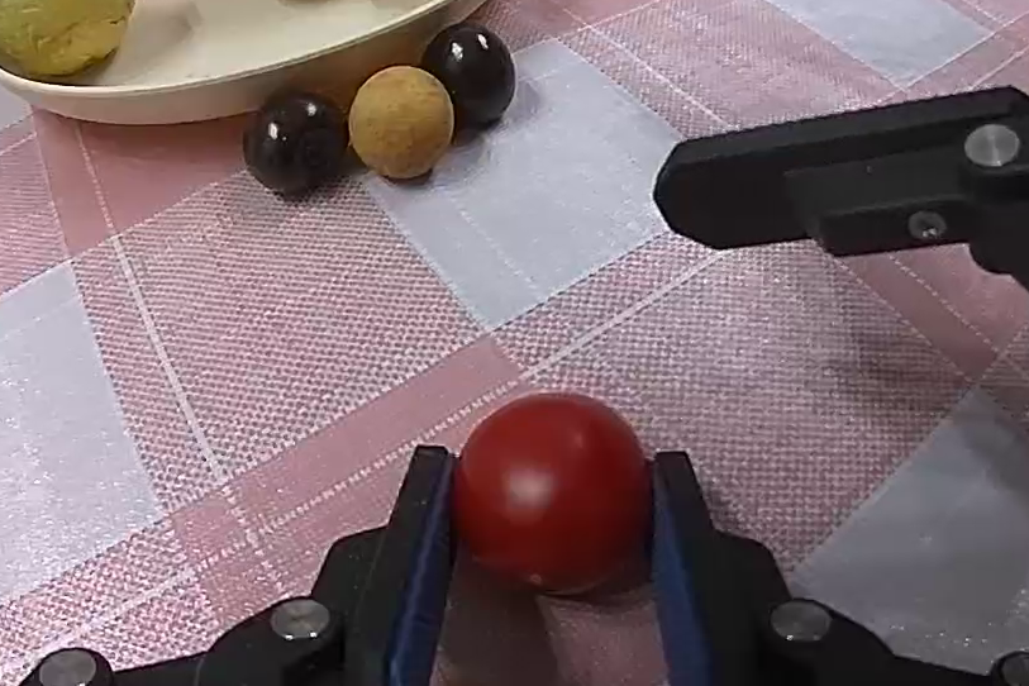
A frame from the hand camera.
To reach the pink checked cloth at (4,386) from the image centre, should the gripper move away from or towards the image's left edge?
towards
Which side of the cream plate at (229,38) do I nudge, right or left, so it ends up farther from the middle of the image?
right
